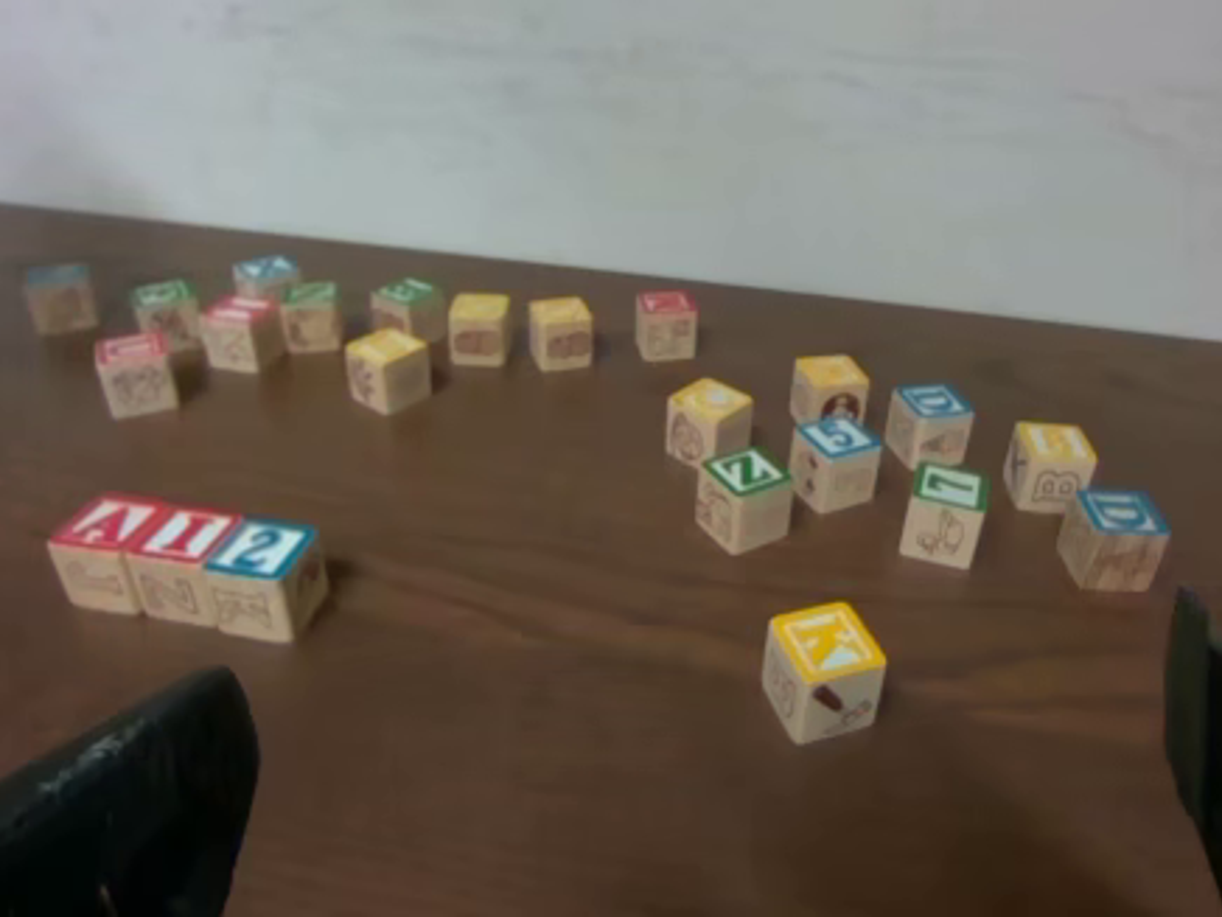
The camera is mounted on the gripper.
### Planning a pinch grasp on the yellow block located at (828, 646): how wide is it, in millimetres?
Around 28 millimetres, I'd say.

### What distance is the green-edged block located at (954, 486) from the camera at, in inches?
Approximately 15.0 inches.

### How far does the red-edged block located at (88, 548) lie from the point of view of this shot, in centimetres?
It's 32.1 centimetres away.

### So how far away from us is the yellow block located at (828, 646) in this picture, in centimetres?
It's 29.8 centimetres away.

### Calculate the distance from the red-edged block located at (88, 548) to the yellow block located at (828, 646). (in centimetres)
Around 26.2 centimetres.

